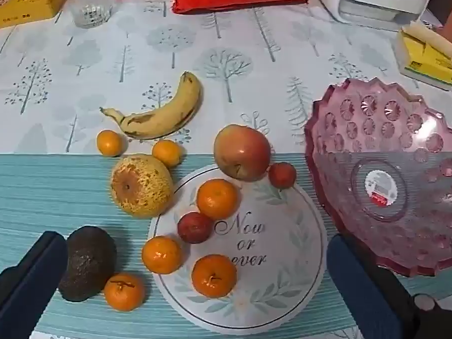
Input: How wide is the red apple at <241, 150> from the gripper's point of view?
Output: 7 centimetres
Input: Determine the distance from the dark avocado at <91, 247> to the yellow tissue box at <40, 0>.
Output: 55 centimetres
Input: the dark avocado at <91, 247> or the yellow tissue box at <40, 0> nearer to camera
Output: the dark avocado
